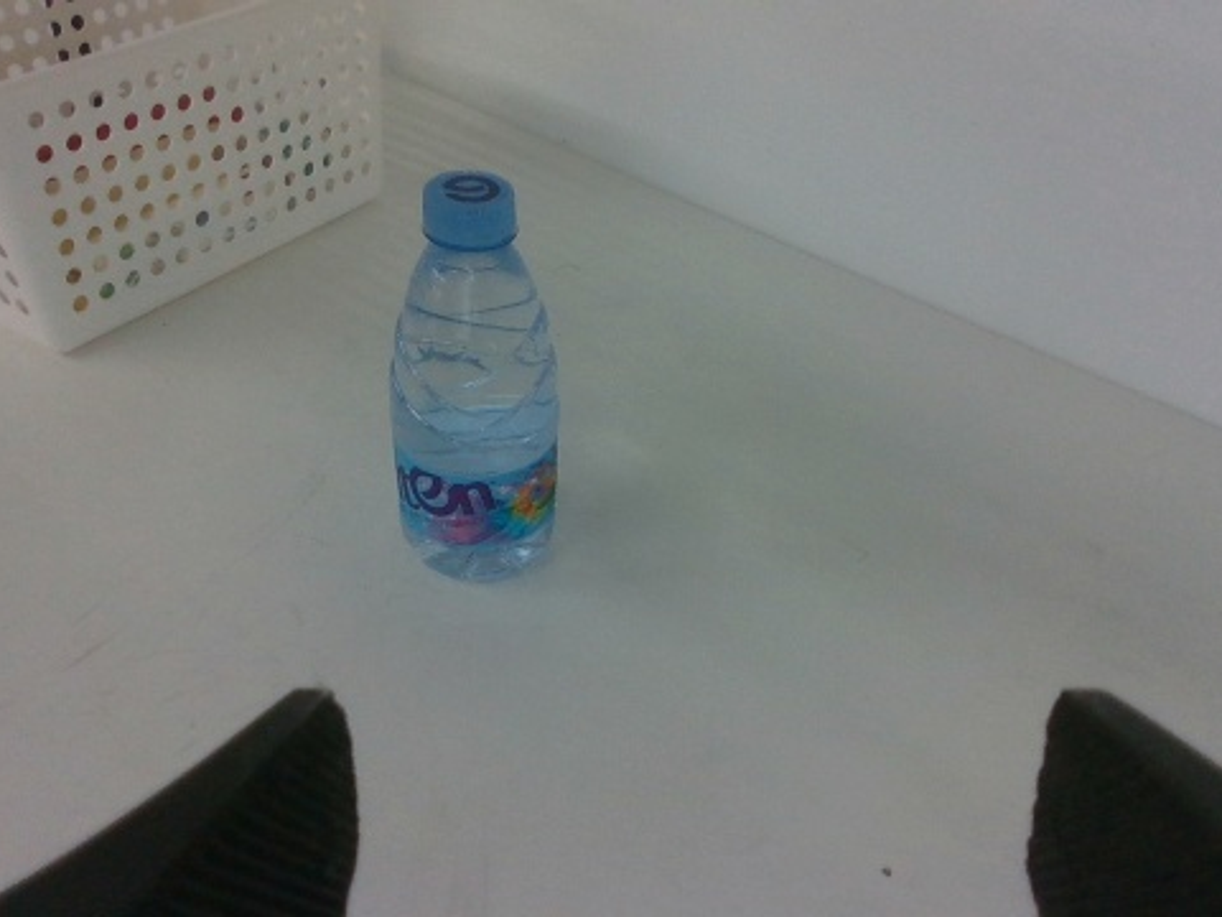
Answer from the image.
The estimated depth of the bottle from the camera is 0.40 m.
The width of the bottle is 0.06 m.
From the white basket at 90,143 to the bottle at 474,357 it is 0.25 m.
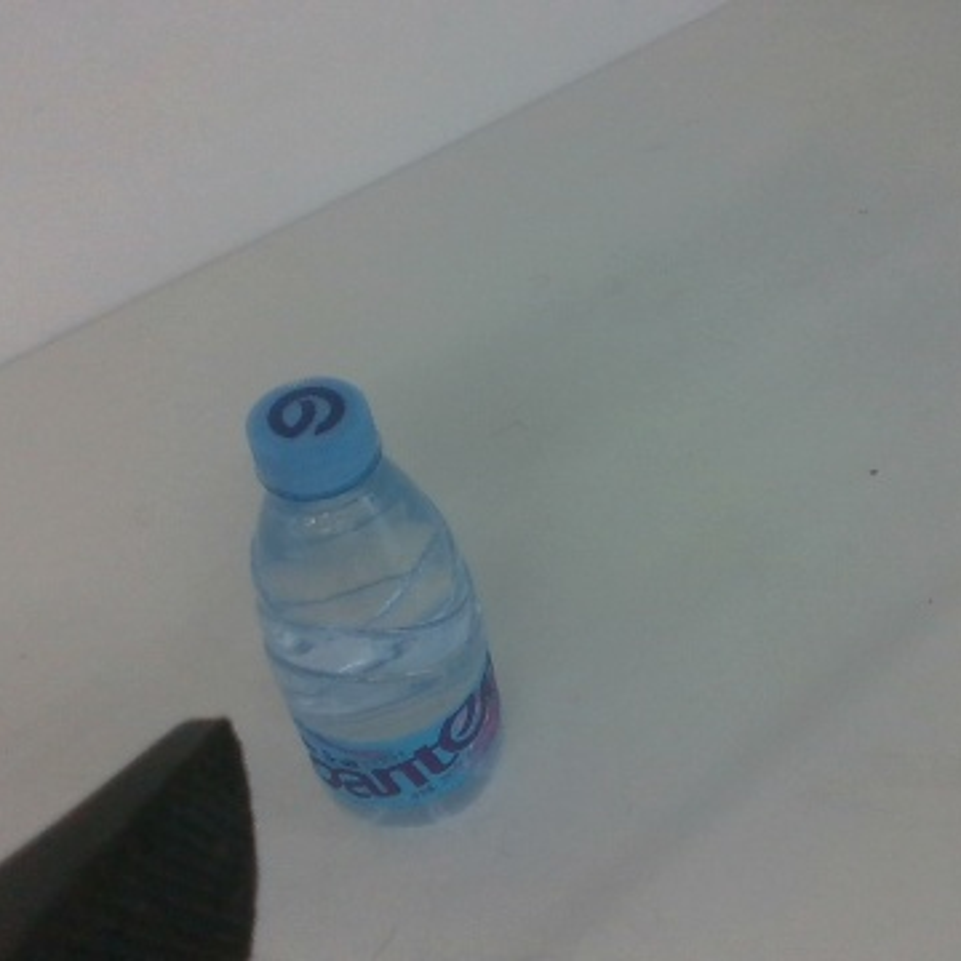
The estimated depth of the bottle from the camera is 0.31 m.
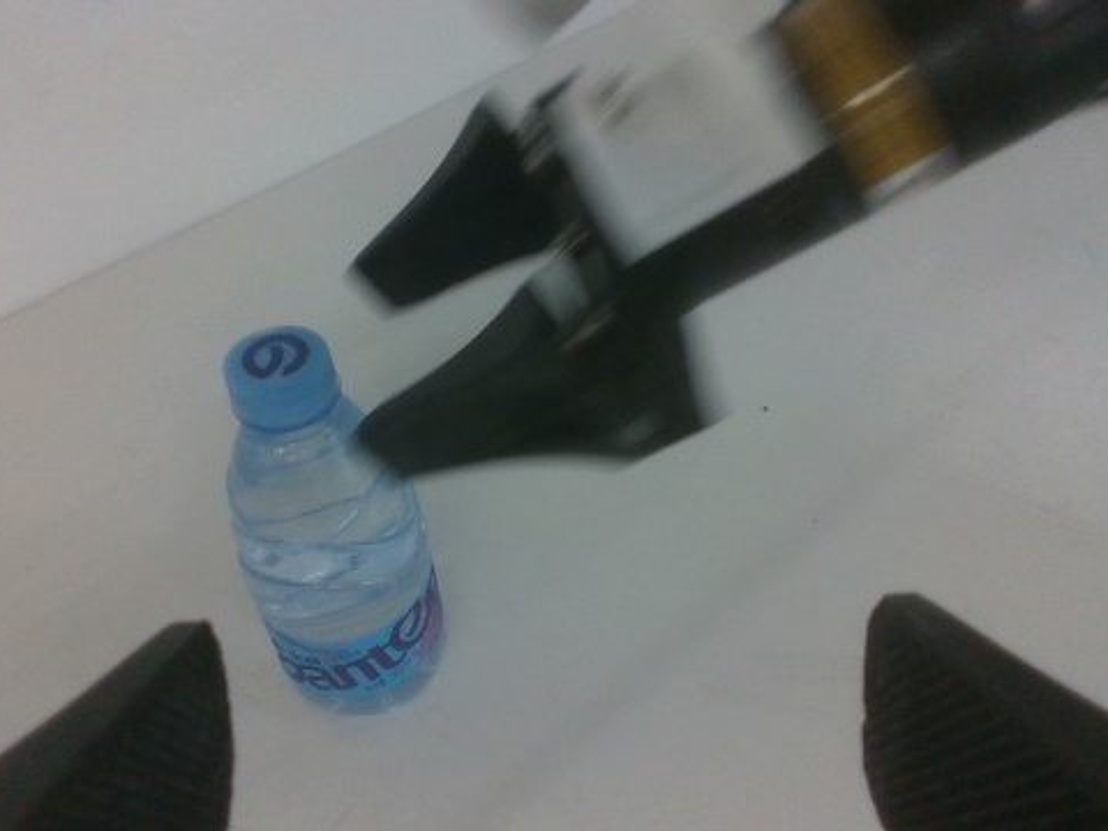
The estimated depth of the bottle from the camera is 0.31 m.
